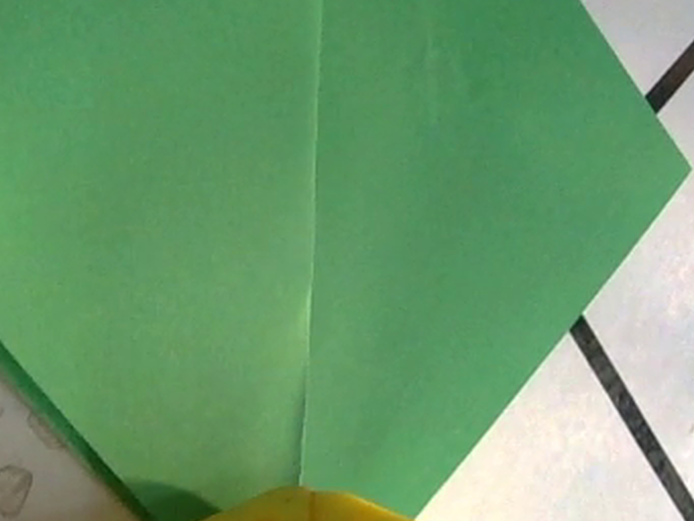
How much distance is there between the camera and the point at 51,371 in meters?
0.081

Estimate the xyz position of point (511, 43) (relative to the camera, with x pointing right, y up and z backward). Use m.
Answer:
(0.024, 0.032, -0.120)

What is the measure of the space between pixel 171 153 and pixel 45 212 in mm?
16

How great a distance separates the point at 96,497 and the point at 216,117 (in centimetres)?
4.4

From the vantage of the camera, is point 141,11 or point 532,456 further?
point 532,456

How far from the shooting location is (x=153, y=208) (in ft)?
0.288

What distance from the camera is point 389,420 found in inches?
4.12

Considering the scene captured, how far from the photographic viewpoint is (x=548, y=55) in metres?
0.124

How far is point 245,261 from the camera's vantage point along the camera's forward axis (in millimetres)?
94

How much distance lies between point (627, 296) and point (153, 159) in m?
0.082

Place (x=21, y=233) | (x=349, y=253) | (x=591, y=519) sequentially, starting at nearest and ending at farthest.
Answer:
(x=21, y=233) < (x=349, y=253) < (x=591, y=519)

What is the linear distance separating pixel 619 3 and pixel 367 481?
0.289 ft

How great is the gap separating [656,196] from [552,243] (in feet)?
0.088

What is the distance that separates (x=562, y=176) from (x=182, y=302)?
65mm

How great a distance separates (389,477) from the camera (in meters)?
0.104

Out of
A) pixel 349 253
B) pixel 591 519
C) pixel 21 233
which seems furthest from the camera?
pixel 591 519

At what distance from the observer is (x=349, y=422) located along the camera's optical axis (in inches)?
3.99

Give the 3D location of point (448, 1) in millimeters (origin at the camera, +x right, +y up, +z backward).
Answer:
(14, 36, -113)

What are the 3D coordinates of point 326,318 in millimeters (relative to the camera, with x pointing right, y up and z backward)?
(-3, -7, -100)

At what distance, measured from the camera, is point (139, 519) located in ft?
0.282

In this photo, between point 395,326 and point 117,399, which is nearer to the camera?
point 117,399

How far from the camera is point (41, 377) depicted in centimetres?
8.0

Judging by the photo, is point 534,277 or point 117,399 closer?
point 117,399
